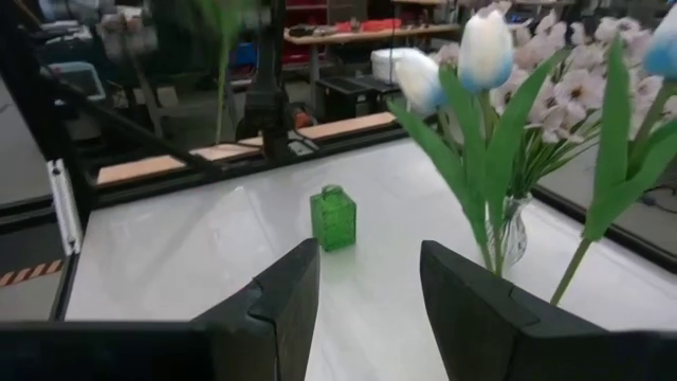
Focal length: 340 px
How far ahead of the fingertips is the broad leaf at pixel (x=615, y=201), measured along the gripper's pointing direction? ~0.077 m
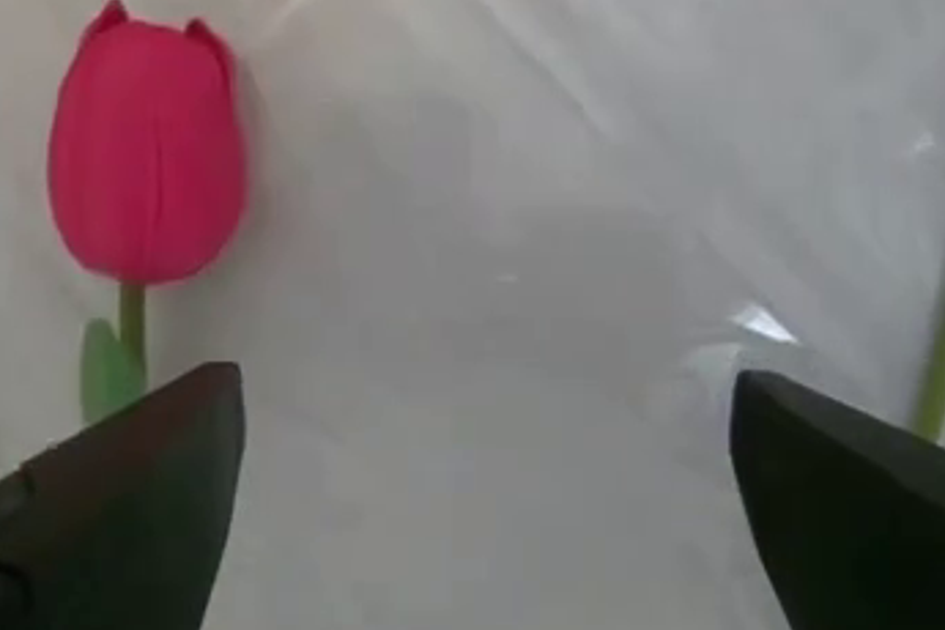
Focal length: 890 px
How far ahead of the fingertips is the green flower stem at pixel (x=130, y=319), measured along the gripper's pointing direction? ~0.047 m
